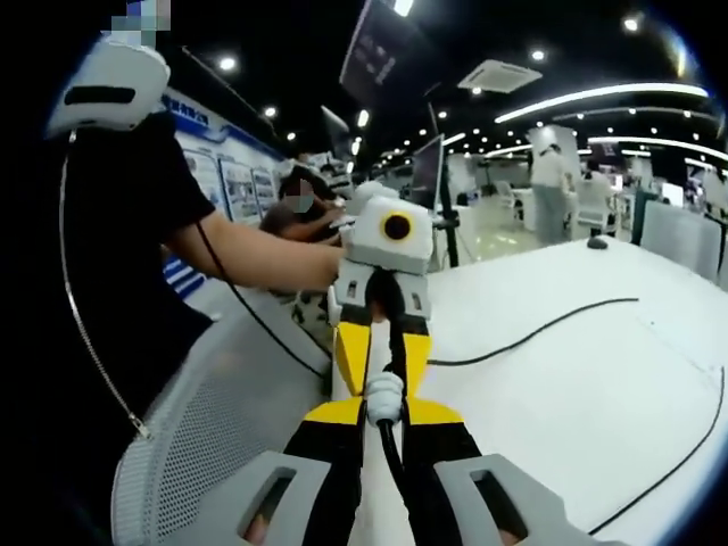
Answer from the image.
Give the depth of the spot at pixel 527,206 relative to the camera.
354.3 cm
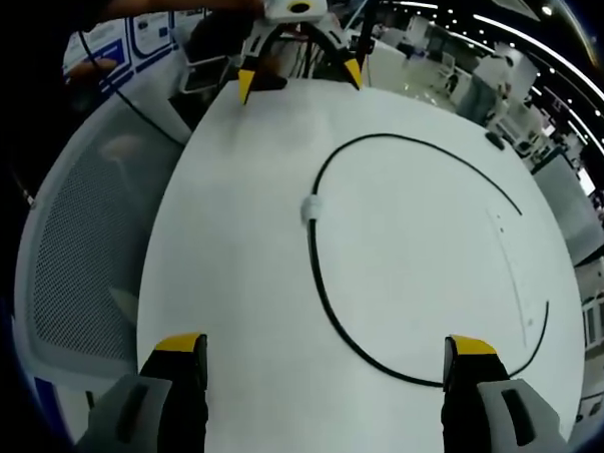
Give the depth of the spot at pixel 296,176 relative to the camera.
29.4 cm
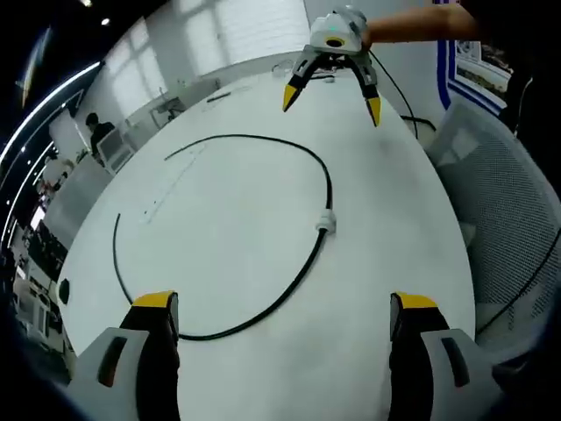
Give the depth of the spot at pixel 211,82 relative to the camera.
219.4 cm
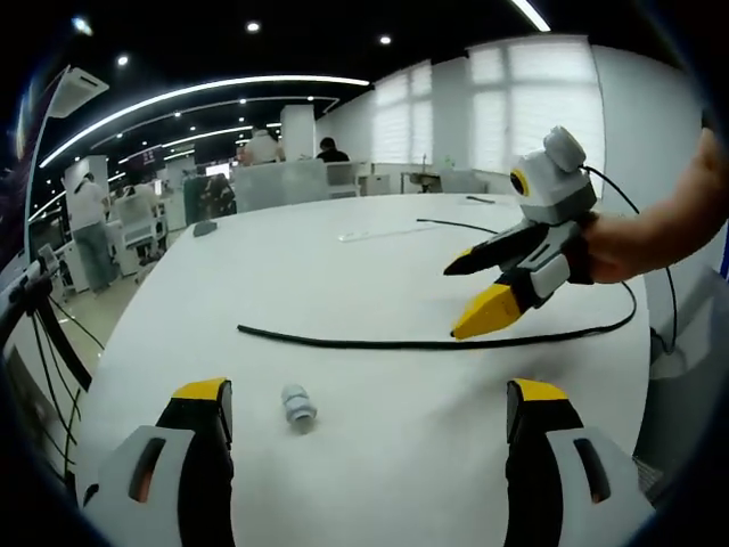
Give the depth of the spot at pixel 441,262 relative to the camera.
40.3 cm
